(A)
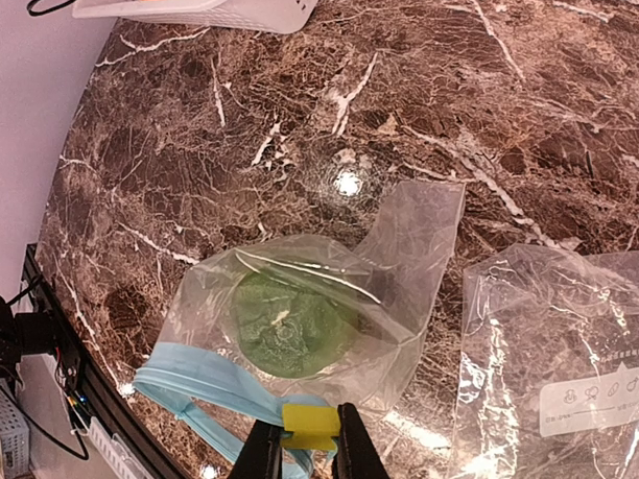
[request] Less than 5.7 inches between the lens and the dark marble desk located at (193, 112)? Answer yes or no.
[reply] no
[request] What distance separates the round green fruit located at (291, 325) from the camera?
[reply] It's roughly 6.9 inches from the lens.
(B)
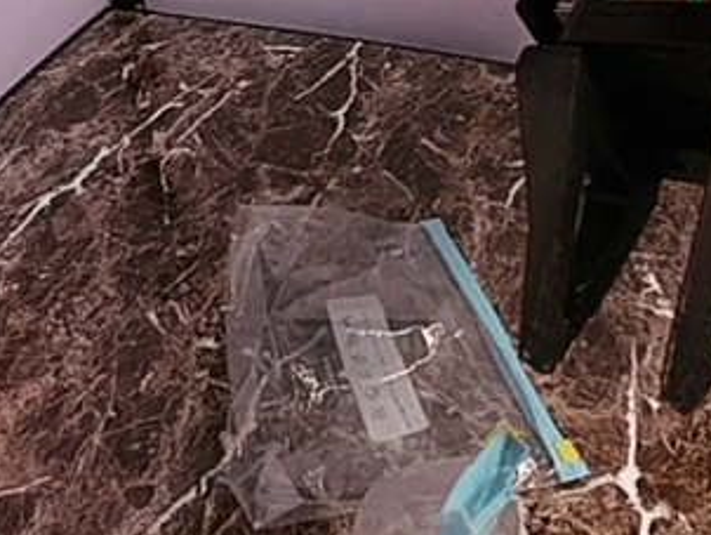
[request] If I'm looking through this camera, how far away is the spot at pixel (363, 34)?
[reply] 33.4 inches or so.
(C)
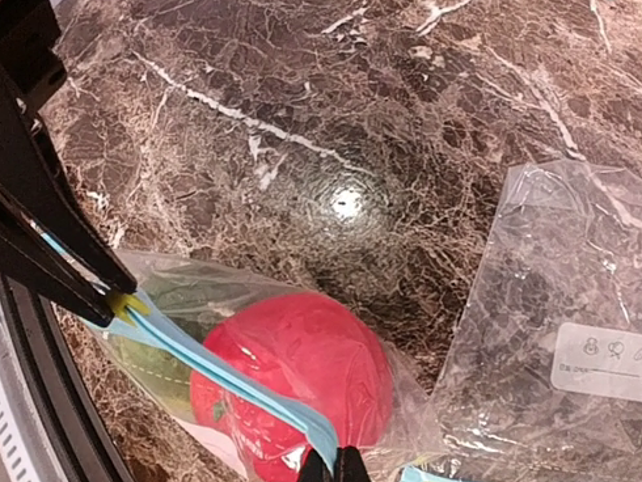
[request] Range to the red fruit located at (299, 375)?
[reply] Depth: 5.7 inches.
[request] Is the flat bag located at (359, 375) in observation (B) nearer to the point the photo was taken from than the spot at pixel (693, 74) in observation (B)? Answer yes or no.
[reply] no
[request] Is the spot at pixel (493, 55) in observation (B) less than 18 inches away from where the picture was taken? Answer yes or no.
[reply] no
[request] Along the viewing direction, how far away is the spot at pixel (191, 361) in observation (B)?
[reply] The camera is 19.6 inches from the spot at pixel (191, 361) in observation (B).
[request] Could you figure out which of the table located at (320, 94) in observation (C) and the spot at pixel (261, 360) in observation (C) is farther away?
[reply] The farther one is the table located at (320, 94) in observation (C).
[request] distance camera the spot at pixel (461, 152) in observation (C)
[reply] Approximately 9.9 inches.
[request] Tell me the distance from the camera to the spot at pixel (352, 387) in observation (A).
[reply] That's 8.0 inches.
